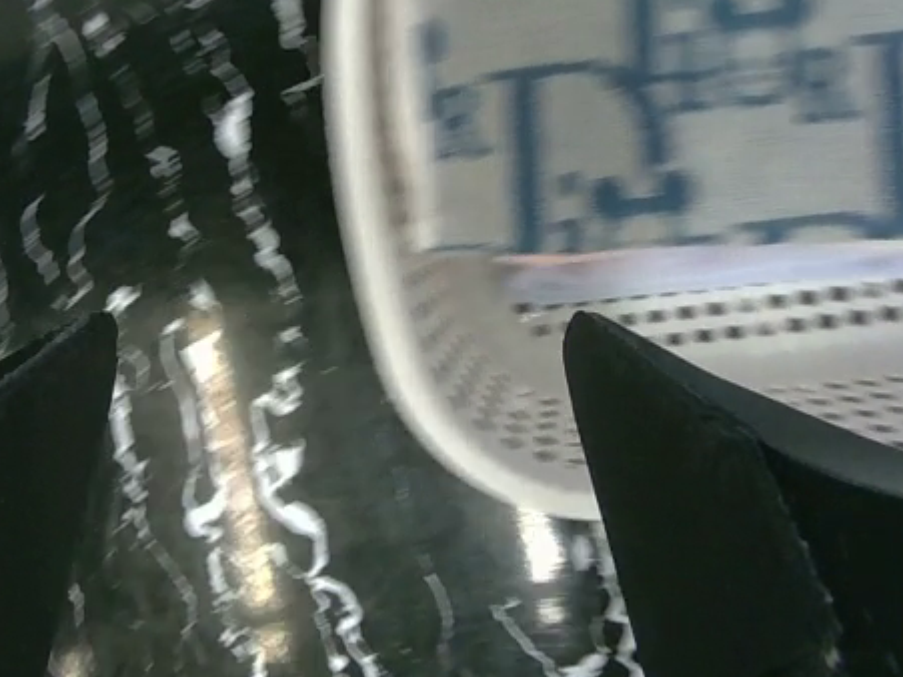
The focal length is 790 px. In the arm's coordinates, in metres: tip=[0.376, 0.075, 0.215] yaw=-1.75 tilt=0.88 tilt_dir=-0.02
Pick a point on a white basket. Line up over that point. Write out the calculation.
White basket: pixel (875, 357)
Where the gripper would land: (411, 286)
Offset right in the image ≈ 0.179 m
Offset up in the image ≈ -0.033 m
Image right, in the arm's axes = (cos(yaw), sin(yaw)) = (cos(-1.75), sin(-1.75)) = (-0.178, -0.984)
Image up, in the arm's axes = (-sin(yaw), cos(yaw)) = (0.984, -0.178)
Move = offset right · image right + offset up · image up = 0.179 · (-0.178, -0.984) + (-0.033) · (0.984, -0.178) = (-0.064, -0.170) m
Target = tip + move = (0.376, 0.075) + (-0.064, -0.170) = (0.312, -0.095) m
Length of the move = √((-0.064)² + (-0.170)²) = 0.182 m
Already lined up (within 0.02 m)? 0.182 ≥ 0.02, so no
